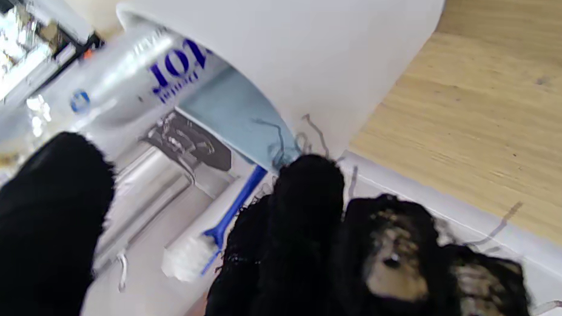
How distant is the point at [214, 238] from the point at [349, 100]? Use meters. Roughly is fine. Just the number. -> 0.37
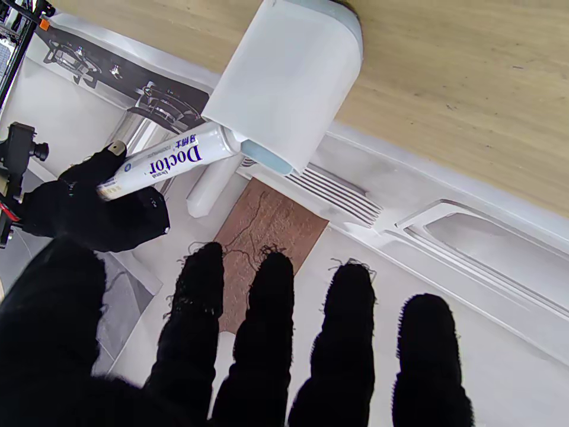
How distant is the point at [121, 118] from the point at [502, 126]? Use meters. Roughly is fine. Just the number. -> 0.73
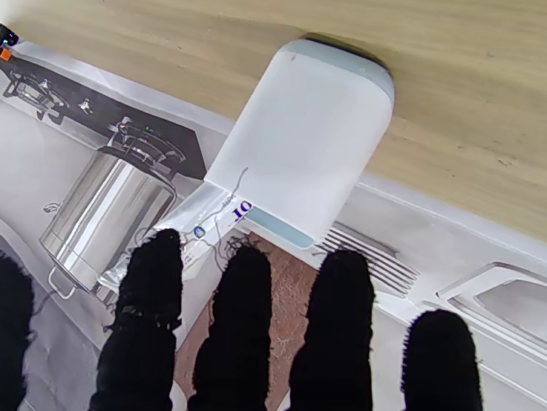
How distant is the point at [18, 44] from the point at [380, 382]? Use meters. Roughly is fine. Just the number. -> 1.07
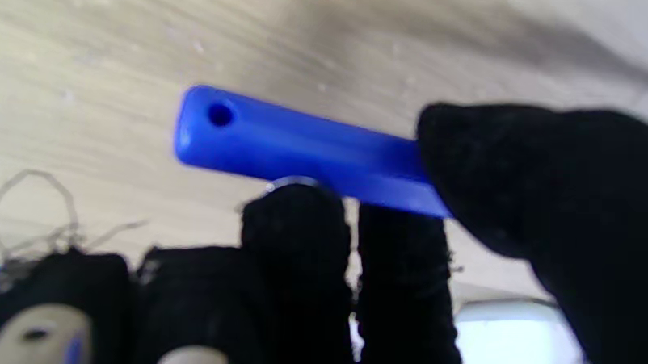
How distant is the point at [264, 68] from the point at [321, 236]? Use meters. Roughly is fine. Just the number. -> 0.05
